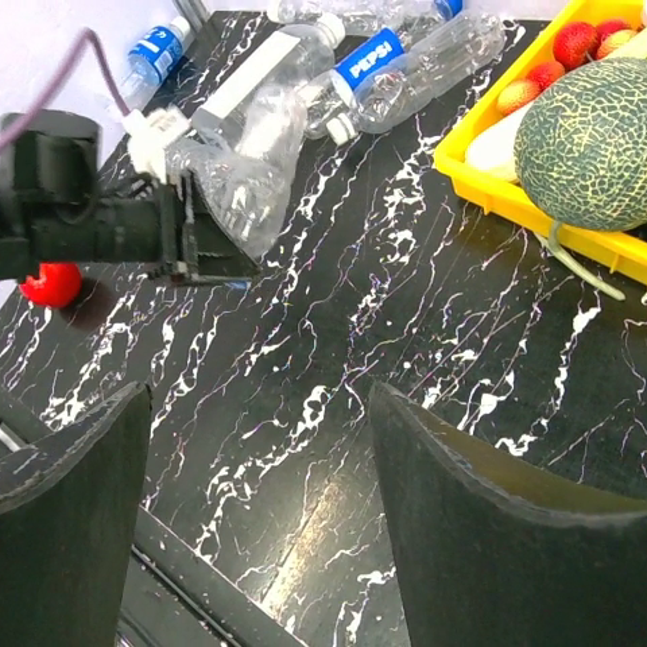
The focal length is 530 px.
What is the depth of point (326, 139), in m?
0.666
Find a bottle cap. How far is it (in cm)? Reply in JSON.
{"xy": [179, 26], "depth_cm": 87.2}
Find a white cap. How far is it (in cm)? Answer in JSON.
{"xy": [341, 131], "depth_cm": 60.9}
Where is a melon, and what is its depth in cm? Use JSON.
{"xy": [605, 140], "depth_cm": 33.4}
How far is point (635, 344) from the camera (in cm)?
42.9
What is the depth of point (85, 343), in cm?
69.2
